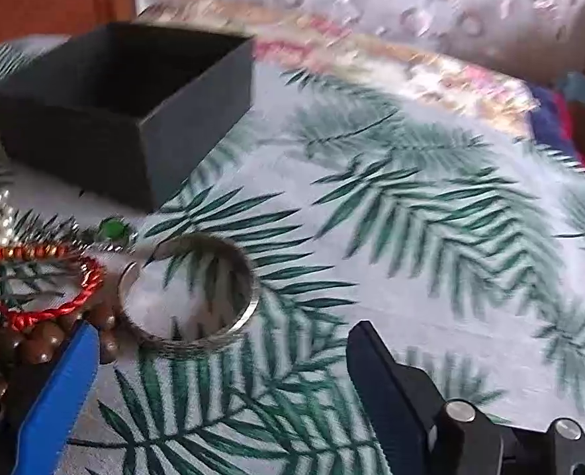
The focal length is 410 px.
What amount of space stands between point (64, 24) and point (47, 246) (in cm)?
121.1

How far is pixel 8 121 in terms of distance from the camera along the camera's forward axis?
7.51 inches

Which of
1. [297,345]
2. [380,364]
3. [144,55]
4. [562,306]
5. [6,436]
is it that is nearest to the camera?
[6,436]

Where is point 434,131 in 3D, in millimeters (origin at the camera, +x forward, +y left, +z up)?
(291, -110, 79)

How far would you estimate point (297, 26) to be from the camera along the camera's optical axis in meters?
1.243

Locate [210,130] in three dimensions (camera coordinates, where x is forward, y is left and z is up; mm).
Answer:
(232, 47, 63)

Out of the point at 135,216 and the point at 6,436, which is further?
the point at 135,216

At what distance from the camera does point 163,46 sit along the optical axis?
26.0 cm

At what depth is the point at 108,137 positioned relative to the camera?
171 mm

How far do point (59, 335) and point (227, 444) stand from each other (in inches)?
2.95

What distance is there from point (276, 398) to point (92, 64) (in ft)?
0.885

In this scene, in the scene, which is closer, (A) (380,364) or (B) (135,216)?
(A) (380,364)

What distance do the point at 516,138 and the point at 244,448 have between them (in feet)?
1.033

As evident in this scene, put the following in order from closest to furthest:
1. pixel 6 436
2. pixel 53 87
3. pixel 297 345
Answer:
pixel 6 436, pixel 297 345, pixel 53 87

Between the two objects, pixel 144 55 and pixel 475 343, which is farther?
pixel 144 55

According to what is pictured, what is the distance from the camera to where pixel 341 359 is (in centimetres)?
16.0

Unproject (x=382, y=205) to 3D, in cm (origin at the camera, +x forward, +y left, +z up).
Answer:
(22.6, -5.1, 1.8)

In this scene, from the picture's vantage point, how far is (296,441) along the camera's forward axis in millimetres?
134

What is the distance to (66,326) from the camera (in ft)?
0.453

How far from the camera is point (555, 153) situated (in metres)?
0.302

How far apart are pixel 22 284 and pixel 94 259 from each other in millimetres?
40

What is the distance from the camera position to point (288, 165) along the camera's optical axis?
9.50 inches

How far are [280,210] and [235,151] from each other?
0.058 m
